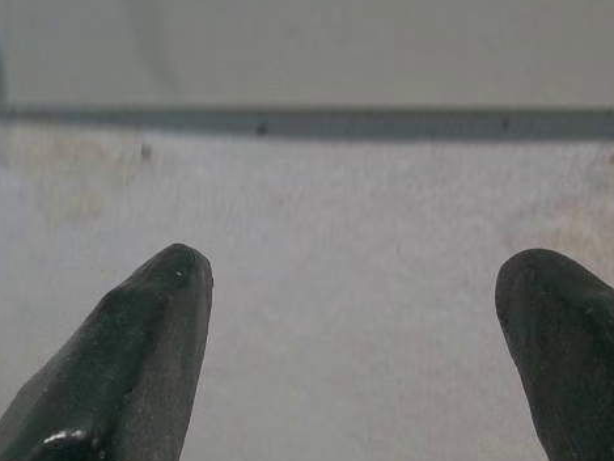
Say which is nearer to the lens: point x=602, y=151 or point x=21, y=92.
Point x=602, y=151.
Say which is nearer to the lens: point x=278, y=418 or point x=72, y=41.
Point x=72, y=41.
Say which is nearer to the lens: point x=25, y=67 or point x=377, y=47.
Point x=377, y=47.
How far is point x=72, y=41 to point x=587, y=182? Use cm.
20.3 cm.
